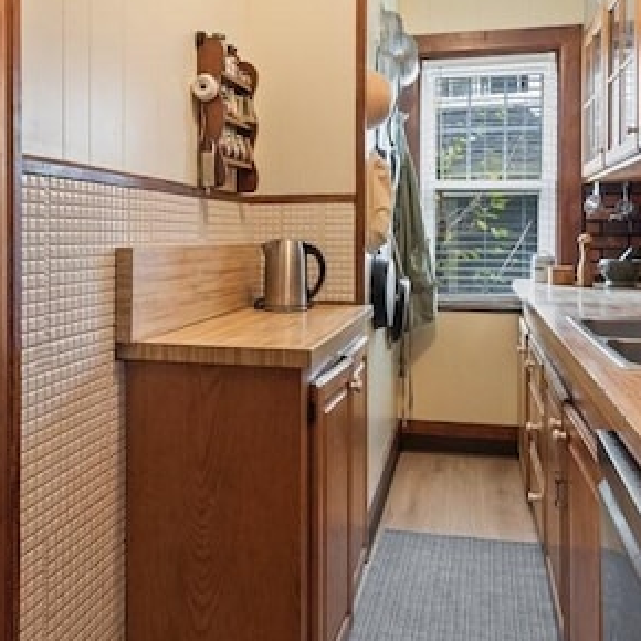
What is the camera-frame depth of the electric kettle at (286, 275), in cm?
251.4
